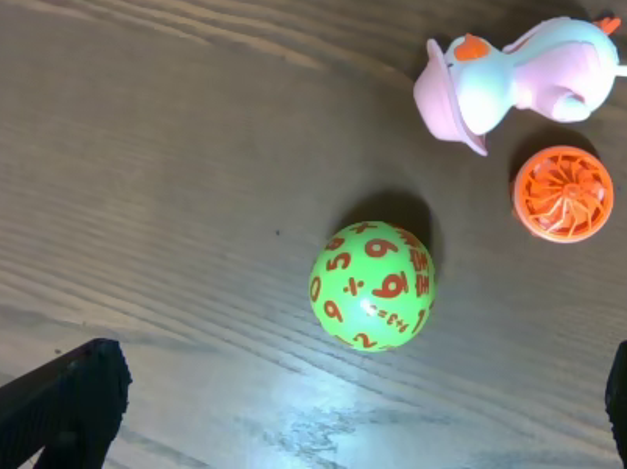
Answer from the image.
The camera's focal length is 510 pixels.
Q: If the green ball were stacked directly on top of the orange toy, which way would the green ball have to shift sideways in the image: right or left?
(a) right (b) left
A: a
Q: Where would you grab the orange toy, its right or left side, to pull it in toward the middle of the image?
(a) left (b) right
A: a
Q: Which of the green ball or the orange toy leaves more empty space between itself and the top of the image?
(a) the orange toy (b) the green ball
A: b
